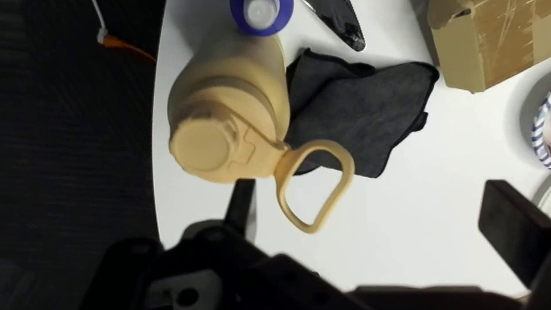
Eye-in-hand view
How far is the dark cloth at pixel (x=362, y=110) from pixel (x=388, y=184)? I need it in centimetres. 13.3
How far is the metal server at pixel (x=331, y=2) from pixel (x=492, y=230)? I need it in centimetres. 34.6
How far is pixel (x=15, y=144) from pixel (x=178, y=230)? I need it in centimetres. 102.2
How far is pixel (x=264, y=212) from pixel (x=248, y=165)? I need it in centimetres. 30.0
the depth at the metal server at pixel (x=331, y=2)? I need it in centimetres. 43.8
